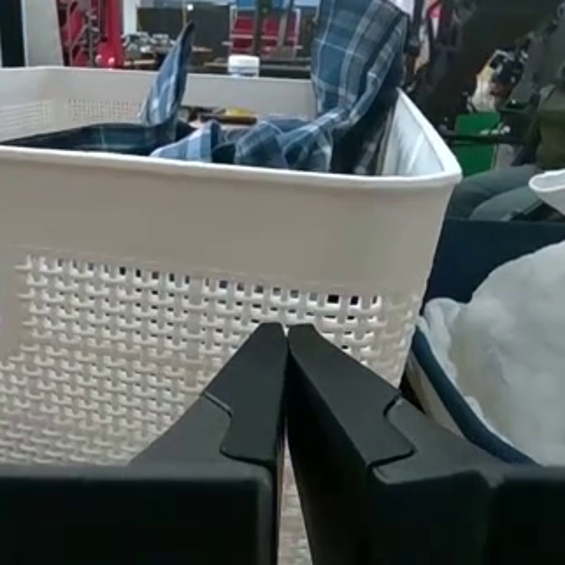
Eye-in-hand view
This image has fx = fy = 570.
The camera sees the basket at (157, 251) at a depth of 13.8 centimeters.
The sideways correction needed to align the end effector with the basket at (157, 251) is 3.0 centimeters left.
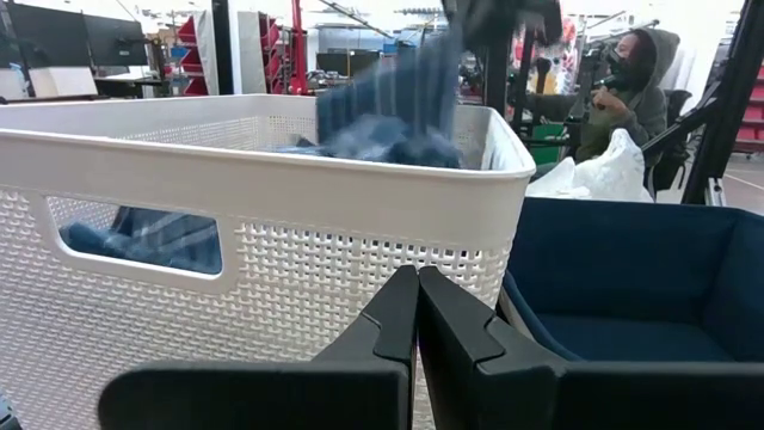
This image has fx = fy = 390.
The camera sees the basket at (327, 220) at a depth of 13.8 centimeters.
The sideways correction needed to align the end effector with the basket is 3.1 centimeters left.
